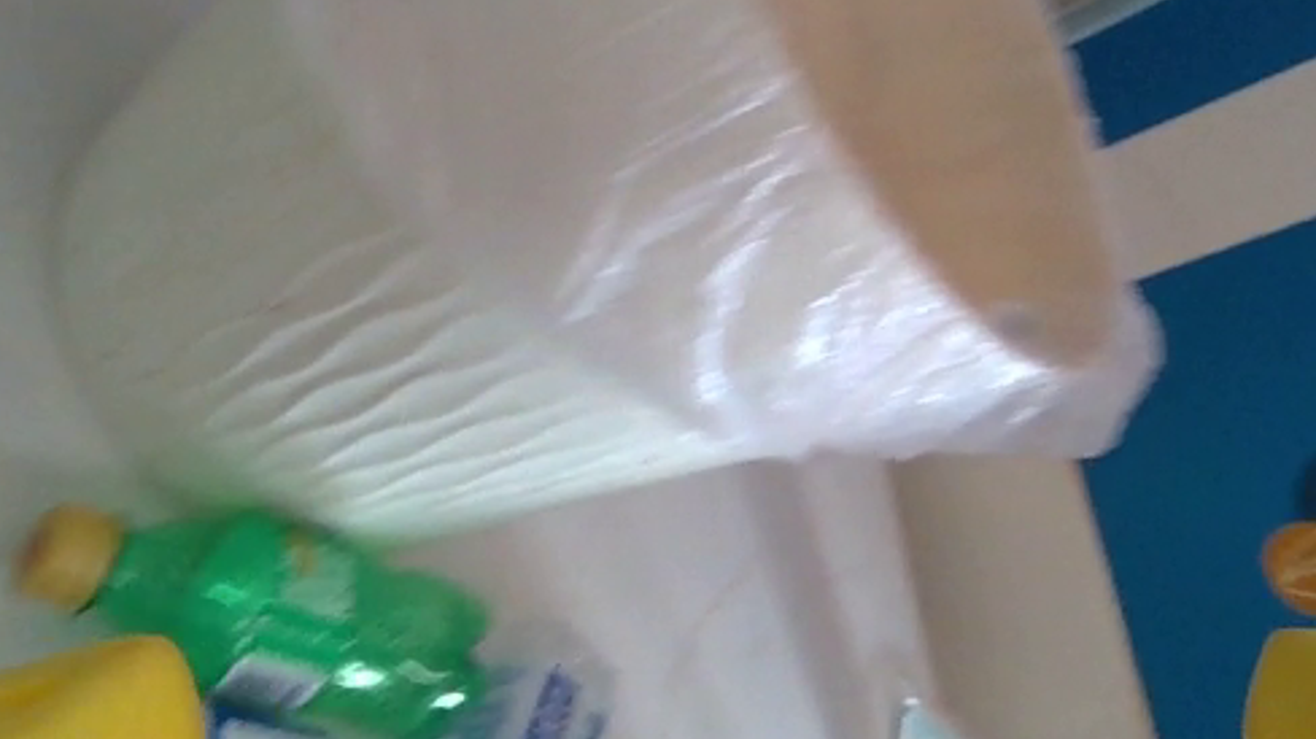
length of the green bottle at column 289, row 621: 6.2 inches
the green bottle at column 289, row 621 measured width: 2.3 inches
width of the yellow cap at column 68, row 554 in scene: 1.0 inches
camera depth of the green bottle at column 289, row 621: 13.3 inches
